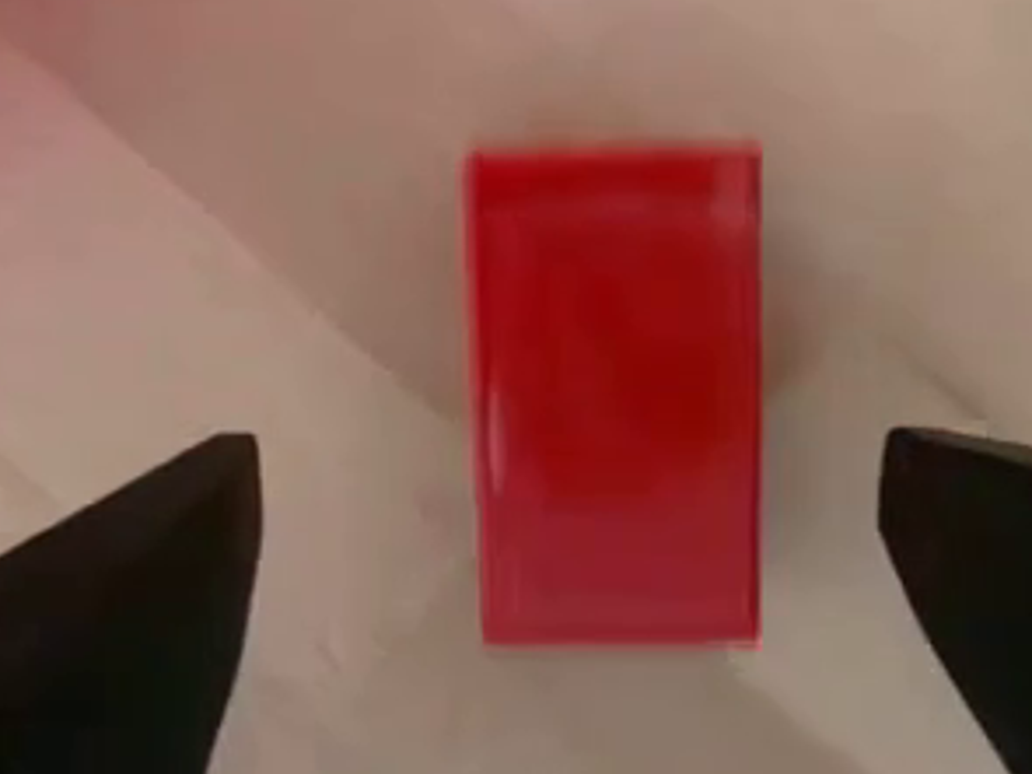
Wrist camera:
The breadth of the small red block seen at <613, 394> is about 3.4 centimeters.
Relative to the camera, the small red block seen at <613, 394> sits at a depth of 13.5 centimeters.
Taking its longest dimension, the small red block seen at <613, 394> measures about 6.0 centimeters.
